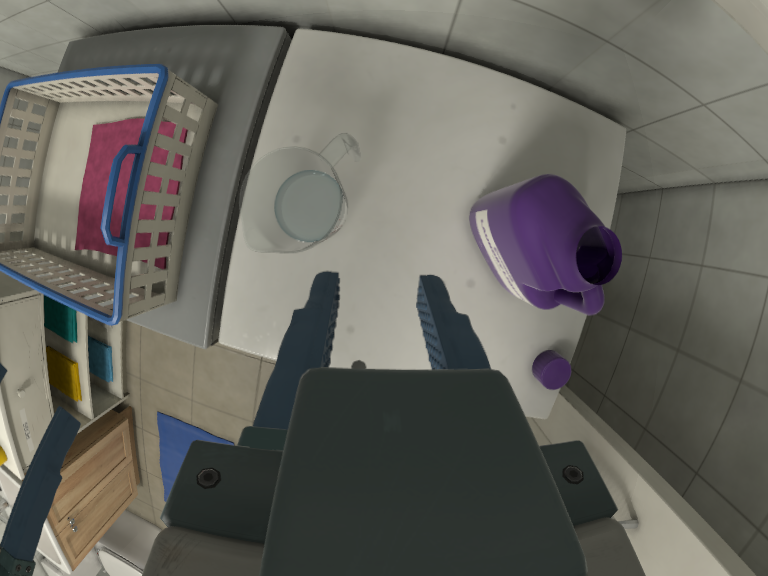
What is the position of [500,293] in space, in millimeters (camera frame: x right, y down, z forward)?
(181, 9, 530)

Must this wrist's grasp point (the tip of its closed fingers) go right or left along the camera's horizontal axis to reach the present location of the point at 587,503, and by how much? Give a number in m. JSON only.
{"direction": "right", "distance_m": 0.039}

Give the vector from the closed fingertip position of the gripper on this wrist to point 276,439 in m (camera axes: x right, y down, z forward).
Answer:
(-0.021, 0.033, -0.099)

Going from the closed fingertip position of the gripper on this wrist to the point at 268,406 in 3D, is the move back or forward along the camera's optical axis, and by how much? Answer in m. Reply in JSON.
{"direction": "back", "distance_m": 0.086}

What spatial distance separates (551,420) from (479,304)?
401 mm

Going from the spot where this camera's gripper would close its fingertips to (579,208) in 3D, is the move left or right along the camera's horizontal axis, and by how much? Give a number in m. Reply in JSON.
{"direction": "right", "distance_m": 0.184}

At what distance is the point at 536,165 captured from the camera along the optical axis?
1.634 feet

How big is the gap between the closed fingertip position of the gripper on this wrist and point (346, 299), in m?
0.370

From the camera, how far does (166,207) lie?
19.78 inches

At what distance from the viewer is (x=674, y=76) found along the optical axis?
1.030 feet

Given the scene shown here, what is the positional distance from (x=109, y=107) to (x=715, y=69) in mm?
990

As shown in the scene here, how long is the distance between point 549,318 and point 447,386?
1.826 ft

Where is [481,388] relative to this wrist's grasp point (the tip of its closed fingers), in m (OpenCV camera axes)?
(0.016, 0.014, -0.122)

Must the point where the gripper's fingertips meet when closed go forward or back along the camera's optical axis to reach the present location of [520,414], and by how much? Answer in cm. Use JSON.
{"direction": "back", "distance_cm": 12.6}

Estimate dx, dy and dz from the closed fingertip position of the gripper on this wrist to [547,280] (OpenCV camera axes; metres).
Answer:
(0.163, -0.008, 0.152)

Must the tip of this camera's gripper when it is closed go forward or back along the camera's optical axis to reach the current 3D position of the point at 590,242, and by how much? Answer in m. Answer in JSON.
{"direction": "forward", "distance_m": 0.188}

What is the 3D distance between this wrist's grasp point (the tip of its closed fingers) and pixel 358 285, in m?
0.364

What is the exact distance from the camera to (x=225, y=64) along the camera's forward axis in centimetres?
47.3

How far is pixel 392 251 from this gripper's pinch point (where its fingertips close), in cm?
35.8

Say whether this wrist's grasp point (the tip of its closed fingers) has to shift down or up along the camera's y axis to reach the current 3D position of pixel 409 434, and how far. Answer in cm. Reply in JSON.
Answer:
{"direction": "down", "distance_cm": 1.7}
